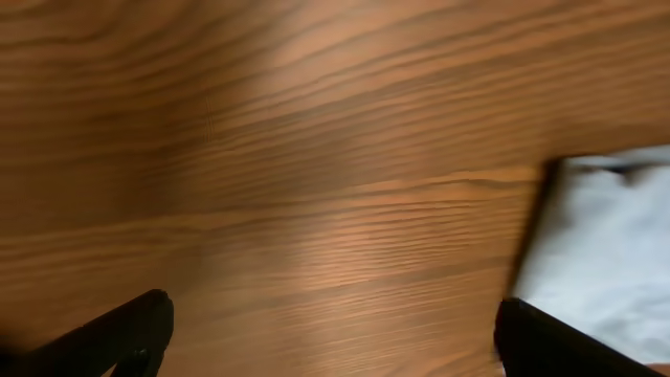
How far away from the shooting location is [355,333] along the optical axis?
25.9cm

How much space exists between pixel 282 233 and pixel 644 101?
26.9cm

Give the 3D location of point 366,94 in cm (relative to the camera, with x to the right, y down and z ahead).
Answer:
(1.8, -5.5, 19.8)

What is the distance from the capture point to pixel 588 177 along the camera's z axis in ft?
0.803

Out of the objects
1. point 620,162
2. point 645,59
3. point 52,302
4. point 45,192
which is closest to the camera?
point 45,192

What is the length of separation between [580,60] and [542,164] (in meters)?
0.071

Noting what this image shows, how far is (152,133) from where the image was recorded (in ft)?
0.596

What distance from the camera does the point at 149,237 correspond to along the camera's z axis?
20.1cm

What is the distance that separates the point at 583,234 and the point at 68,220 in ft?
1.123

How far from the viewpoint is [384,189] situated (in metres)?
0.221

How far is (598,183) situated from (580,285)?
86 mm

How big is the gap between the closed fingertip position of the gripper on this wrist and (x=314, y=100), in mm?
129

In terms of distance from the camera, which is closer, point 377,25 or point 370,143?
point 377,25

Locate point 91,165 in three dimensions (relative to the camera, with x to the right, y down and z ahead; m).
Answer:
(-0.132, -0.013, 0.181)

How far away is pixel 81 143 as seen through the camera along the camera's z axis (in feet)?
0.580

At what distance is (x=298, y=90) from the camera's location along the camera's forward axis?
18.9cm

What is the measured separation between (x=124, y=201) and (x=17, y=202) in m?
0.052

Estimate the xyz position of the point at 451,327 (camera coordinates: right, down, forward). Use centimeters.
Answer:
(9.4, 11.3, 27.7)

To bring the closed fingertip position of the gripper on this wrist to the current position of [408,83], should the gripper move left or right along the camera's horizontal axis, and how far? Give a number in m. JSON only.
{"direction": "right", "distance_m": 0.043}

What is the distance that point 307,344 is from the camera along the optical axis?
0.253 m

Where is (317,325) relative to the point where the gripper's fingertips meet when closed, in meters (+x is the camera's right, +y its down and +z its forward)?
(-0.013, 0.066, 0.154)

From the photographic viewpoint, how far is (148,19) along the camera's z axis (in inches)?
6.45

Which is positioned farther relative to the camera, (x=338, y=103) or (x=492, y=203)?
(x=492, y=203)

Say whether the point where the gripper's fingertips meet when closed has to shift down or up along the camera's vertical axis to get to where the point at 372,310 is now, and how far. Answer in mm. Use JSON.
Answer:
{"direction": "down", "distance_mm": 57}

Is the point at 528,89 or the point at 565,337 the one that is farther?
the point at 528,89

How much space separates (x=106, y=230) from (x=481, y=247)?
0.819ft

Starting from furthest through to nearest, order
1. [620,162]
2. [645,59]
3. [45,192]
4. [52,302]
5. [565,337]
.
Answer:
[620,162] > [645,59] > [52,302] > [45,192] > [565,337]
